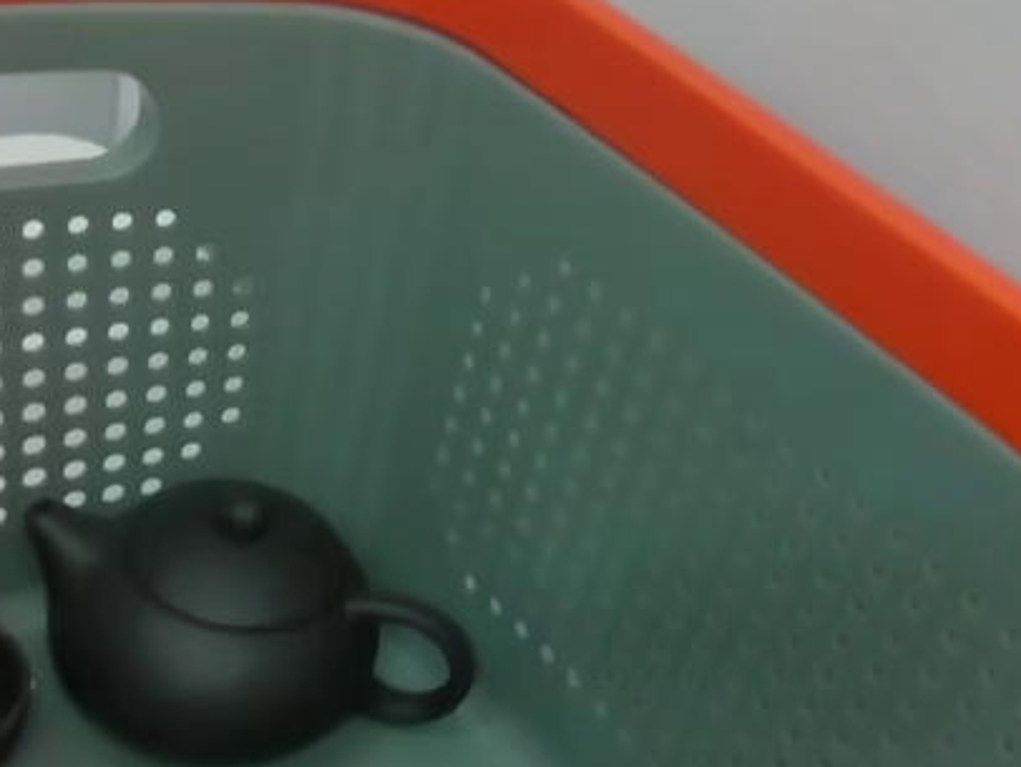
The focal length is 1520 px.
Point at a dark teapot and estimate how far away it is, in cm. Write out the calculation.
Location: (215, 614)
Opposite edges: (51, 643), (408, 599)
Size in pixels = √((408 − 51)² + (643 − 599)²) = 360 px
True size ≈ 9.5 cm
Depth = focal length × true size / size in pixels = 1520 × 9.5 / 360 = 40.1 cm
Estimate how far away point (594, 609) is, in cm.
41.6
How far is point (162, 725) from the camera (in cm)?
39.6
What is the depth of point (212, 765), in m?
0.407
